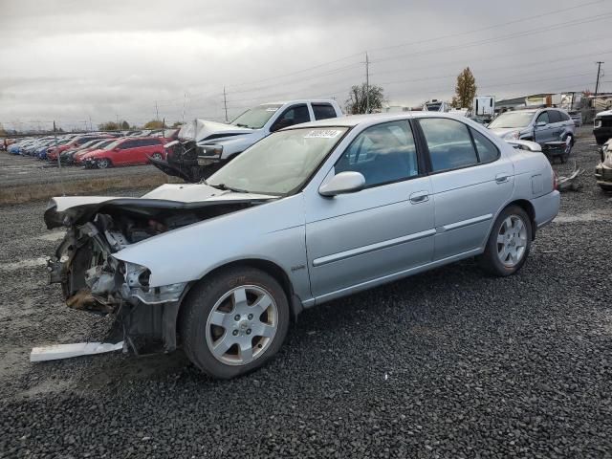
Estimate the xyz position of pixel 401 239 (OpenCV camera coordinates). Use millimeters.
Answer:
(749, 79, 3752)

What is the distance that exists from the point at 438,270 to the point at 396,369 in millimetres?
2176

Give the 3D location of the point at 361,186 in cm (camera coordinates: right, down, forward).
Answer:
(40, -30, 339)

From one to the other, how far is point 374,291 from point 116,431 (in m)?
2.63

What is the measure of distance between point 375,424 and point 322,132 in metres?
2.40

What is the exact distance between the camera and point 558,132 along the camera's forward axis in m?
15.7

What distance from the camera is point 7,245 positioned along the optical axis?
7242mm

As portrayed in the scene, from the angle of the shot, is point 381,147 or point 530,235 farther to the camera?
point 530,235

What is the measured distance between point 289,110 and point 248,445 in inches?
374

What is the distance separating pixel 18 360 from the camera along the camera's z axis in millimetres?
3512

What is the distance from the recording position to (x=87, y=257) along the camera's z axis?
361cm

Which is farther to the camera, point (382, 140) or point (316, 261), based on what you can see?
point (382, 140)

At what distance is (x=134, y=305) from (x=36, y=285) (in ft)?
9.87

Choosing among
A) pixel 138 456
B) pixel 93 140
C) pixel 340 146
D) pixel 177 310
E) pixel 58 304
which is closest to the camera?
pixel 138 456

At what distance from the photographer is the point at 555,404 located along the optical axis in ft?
8.80

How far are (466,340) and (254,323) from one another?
5.11 feet

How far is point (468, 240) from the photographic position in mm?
4273

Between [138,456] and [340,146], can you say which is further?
[340,146]

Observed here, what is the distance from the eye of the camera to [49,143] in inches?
1414

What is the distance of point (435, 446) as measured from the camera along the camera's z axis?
239cm

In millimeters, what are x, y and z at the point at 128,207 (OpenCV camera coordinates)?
(-1162, -147, 3119)

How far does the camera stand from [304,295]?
337cm

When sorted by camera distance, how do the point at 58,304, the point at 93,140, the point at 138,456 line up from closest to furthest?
the point at 138,456 < the point at 58,304 < the point at 93,140
